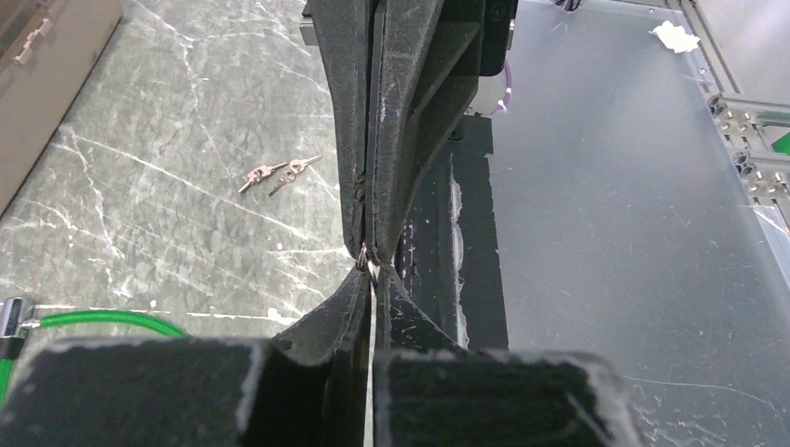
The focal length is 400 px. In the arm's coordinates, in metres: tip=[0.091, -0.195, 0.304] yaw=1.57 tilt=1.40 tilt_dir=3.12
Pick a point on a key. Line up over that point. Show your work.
Key: at (262, 172)
Going straight down, the gripper lands at: (377, 273)
Error right in the picture ~ -0.137 m
Error up in the picture ~ 0.248 m
Picture right, in the arm's axes = (cos(yaw), sin(yaw)) = (cos(1.57), sin(1.57)) = (0.001, 1.000)
Picture up, in the arm's axes = (-sin(yaw), cos(yaw)) = (-1.000, 0.001)
Move = error right * picture right + error up * picture up = -0.137 * (0.001, 1.000) + 0.248 * (-1.000, 0.001) = (-0.248, -0.137) m
New position = tip + move = (0.091, -0.195) + (-0.248, -0.137) = (-0.157, -0.332) m
Distance to move = sqrt((-0.248)**2 + (-0.137)**2) = 0.283 m
Lined up before the move (within 0.02 m)? 0.283 >= 0.02, so no
